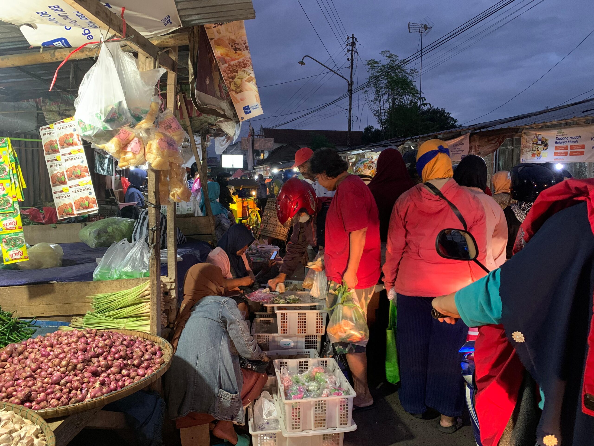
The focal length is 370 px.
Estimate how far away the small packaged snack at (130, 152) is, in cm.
229.7
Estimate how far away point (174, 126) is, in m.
2.576
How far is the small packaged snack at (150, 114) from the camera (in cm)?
243.6
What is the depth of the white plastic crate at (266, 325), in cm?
380.9
